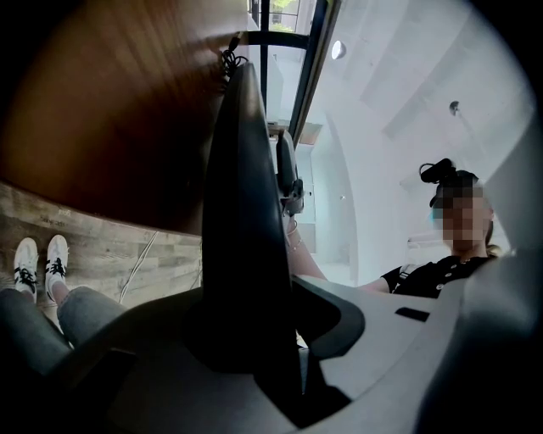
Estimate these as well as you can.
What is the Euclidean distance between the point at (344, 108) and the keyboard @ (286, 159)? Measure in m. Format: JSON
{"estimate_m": 3.746}
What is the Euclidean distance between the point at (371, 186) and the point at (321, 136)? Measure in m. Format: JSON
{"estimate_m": 2.485}
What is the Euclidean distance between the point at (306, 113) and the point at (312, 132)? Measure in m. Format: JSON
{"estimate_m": 3.739}
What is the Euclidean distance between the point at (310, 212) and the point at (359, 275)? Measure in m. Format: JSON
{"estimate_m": 2.528}
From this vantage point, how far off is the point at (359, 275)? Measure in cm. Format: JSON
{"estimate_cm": 156.4}
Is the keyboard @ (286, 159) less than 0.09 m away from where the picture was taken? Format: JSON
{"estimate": false}
